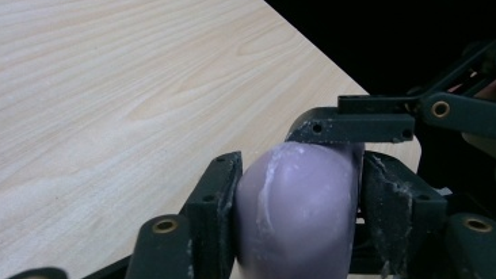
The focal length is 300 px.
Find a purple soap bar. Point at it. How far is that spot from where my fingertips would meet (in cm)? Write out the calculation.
Where the fingertips would meet: at (305, 172), depth ≈ 11.4 cm
Purple soap bar: at (297, 190), depth ≈ 7.4 cm
Ahead = object depth - fingertip depth = 7.4 - 11.4 = -4.0 cm
Right of the fingertips ≈ -0.5 cm
Down from the fingertips ≈ 0.2 cm
Straight-line distance = sqrt(ahead^2 + right^2 + down^2) = sqrt((-4.0)^2 + (-0.5)^2 + 0.2^2) = 4.0 cm
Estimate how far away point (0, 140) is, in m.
0.175
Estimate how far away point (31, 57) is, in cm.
20.9
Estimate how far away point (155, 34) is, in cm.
27.8
